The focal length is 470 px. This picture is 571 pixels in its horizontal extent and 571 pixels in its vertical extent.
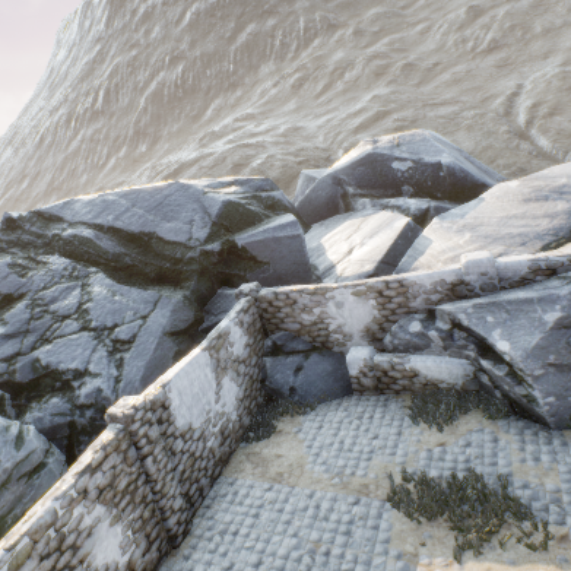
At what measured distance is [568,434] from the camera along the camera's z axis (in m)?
10.9

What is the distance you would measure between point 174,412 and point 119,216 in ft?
31.5

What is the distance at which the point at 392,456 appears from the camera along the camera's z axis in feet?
37.4

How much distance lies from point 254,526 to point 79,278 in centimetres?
982

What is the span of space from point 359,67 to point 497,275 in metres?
53.1

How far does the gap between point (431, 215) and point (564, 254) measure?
7.12 m

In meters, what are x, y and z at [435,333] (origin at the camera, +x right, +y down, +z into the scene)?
(3.67, 1.13, 12.55)

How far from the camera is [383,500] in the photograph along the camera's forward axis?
406 inches

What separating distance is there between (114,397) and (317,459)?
5.54m

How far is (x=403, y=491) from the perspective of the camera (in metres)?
10.2

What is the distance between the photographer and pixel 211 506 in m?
11.1

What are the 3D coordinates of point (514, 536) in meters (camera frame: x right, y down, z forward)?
(3.80, 4.20, 9.06)

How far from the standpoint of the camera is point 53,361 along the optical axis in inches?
521

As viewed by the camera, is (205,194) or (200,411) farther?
(205,194)

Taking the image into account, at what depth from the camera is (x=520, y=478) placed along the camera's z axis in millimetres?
10154

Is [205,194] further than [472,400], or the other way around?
[205,194]

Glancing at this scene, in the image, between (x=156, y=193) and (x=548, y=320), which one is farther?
(x=156, y=193)

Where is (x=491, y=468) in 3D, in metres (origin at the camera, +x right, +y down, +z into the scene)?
(4.04, 3.60, 10.53)

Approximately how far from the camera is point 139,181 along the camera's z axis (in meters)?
58.3

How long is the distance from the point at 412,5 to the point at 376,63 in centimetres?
2358

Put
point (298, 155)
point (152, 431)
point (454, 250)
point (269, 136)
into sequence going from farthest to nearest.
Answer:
point (269, 136) → point (298, 155) → point (454, 250) → point (152, 431)

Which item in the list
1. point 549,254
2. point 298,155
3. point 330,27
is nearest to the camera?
point 549,254

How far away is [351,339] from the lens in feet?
46.3
